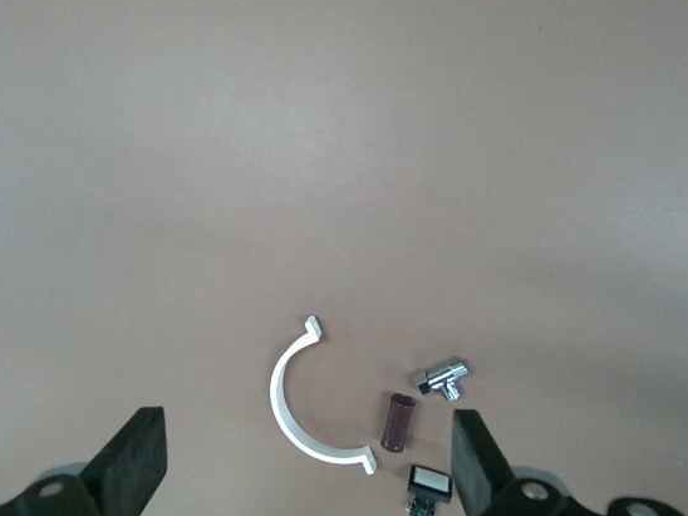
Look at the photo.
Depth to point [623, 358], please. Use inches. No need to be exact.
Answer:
21 inches
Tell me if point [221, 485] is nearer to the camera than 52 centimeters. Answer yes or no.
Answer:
no
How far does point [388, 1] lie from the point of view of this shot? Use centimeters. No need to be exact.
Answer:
53 centimeters
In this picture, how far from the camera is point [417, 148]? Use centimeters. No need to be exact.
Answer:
54 centimeters
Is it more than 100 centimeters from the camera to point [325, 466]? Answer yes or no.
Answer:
no
